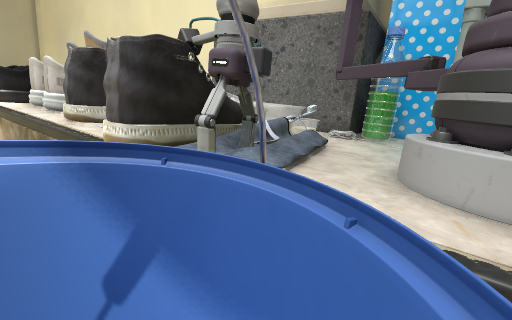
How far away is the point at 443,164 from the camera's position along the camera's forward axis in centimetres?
21.2

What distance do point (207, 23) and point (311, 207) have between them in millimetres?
1037

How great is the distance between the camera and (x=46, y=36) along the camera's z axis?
5.984 ft

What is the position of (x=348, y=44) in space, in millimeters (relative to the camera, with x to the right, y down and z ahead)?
(182, -227, 518)

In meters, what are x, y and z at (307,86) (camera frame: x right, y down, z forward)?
(0.127, -0.182, 0.652)

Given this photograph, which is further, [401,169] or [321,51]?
[321,51]

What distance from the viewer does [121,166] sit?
0.19 meters

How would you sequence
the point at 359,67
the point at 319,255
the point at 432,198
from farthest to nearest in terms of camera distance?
the point at 359,67 > the point at 432,198 > the point at 319,255

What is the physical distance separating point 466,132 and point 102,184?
288 millimetres

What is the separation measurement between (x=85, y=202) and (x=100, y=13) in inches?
63.84

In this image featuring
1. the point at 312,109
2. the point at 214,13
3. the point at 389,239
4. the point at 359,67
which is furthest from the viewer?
the point at 214,13

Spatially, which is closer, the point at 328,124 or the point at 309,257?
the point at 309,257

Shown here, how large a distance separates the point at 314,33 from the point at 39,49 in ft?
7.26

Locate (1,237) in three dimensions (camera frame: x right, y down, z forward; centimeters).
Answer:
(-16.1, 4.9, 16.7)

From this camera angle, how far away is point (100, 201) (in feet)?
0.62

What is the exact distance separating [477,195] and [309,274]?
150 millimetres

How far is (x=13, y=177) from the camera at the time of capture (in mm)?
167

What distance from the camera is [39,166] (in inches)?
6.81

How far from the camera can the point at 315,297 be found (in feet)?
0.43

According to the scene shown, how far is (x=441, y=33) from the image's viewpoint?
585 mm

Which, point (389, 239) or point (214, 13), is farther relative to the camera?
point (214, 13)

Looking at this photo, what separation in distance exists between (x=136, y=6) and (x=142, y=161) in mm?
1338

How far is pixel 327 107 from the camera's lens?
0.63 m
